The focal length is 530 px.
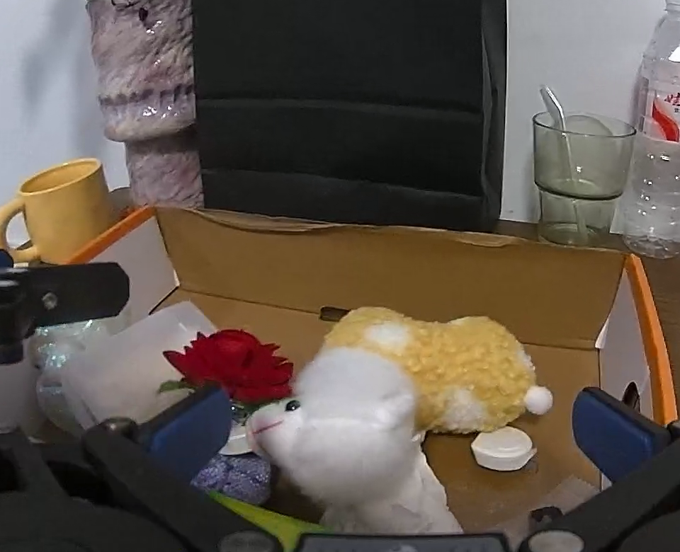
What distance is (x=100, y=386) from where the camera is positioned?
239 millimetres

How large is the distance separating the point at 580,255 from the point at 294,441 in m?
0.190

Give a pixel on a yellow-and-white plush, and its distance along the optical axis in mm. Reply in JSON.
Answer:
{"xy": [462, 364], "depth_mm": 228}

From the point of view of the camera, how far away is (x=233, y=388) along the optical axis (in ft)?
0.676

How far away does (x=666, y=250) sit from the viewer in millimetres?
395

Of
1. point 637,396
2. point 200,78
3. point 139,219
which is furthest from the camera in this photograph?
point 200,78

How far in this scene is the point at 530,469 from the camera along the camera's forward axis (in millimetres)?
233

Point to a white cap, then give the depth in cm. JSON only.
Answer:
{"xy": [501, 449], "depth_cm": 22.8}

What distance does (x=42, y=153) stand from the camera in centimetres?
74.7

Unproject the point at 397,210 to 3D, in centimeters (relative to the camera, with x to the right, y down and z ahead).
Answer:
(4.4, -5.1, 40.3)

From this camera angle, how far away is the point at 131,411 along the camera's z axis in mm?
230

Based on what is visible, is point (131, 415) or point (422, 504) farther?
point (131, 415)

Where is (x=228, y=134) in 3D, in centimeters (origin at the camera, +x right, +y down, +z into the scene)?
(-9.9, -12.2, 44.0)

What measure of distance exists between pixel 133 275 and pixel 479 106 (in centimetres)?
26.9

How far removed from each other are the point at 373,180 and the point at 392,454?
0.262 meters

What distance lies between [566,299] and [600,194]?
137 millimetres

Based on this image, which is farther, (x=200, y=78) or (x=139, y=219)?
(x=200, y=78)

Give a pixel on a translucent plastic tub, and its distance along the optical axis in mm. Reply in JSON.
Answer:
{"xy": [133, 364], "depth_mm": 250}

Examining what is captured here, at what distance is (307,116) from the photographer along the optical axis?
403mm

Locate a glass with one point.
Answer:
(580,180)

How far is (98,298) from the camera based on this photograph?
0.159 m
